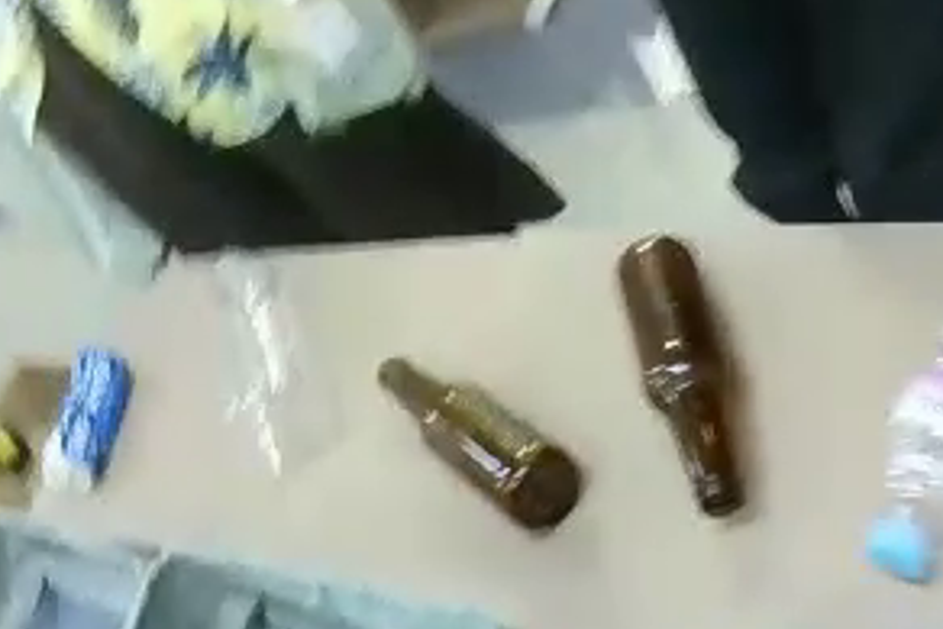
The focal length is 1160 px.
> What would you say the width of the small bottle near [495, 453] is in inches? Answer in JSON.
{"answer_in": 1.9}
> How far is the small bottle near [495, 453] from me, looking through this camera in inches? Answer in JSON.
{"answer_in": 27.4}
